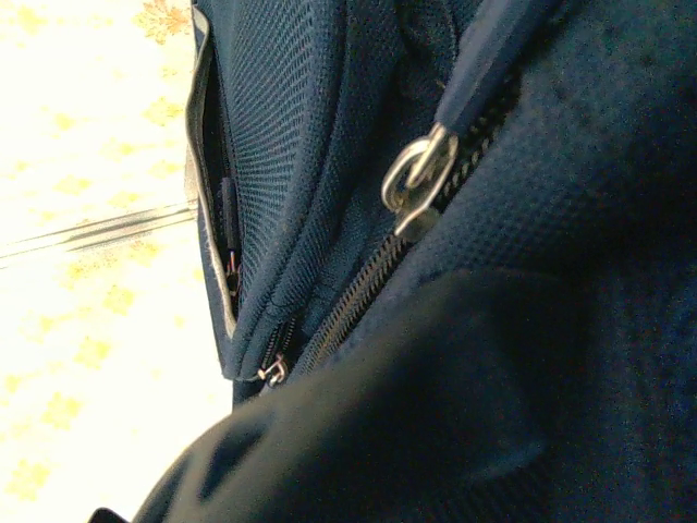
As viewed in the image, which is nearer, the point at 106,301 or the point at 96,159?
the point at 96,159

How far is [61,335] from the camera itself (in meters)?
0.675

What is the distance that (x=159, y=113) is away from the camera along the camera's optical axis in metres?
0.547

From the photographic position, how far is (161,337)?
28.87 inches

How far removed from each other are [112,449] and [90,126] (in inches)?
18.80

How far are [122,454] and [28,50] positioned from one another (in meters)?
0.564

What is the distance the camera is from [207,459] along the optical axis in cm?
6.5

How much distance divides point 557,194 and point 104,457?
77.5cm

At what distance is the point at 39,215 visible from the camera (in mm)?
640

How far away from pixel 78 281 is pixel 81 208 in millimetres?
129

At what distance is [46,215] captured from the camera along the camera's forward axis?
64.7 cm

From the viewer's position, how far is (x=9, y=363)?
63.7 cm

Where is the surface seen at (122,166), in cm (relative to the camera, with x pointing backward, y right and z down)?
(-61.7, -33.7, -13.4)

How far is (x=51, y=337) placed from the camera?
0.669m

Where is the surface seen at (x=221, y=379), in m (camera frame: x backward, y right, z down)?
(-0.748, -0.232, 0.215)

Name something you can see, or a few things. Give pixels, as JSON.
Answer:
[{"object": "silver slider", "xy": [417, 180]}]

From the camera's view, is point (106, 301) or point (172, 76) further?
point (106, 301)
